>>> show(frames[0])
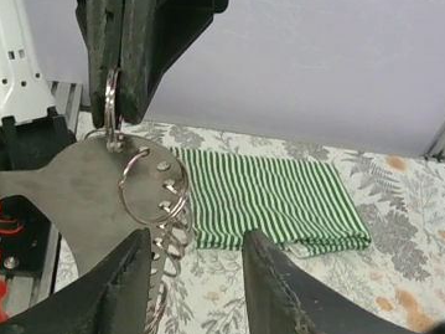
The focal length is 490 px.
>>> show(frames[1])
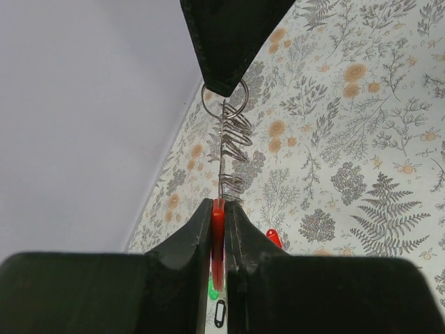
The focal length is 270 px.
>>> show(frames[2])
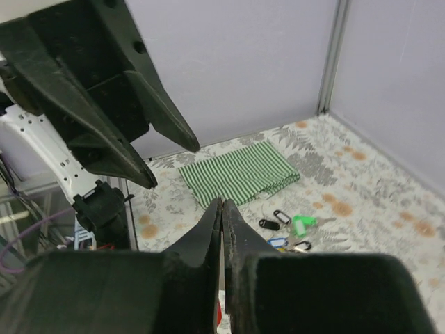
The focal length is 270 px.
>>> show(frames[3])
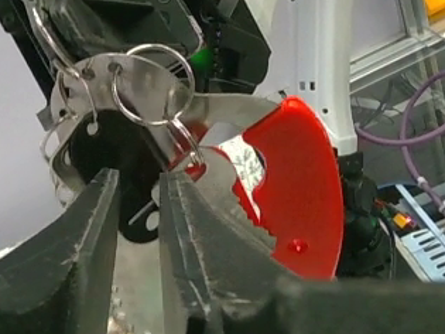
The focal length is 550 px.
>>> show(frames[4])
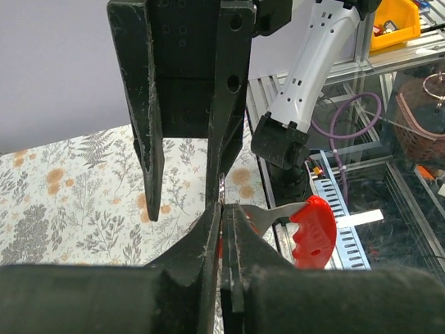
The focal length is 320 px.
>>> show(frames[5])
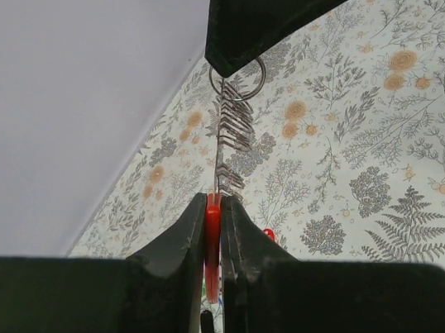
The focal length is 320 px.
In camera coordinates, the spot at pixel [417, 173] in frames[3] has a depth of 676 mm.
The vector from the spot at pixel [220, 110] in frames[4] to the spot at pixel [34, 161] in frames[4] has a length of 784 mm.
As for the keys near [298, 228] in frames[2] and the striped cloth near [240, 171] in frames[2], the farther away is the striped cloth.
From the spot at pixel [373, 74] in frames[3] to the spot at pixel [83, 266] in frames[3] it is 811 mm.
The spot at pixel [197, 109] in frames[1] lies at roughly 797 mm from the camera.
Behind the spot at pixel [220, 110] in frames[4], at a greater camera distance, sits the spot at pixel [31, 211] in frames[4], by 522 mm.
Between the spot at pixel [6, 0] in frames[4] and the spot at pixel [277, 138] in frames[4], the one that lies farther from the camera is the spot at pixel [6, 0] in frames[4].
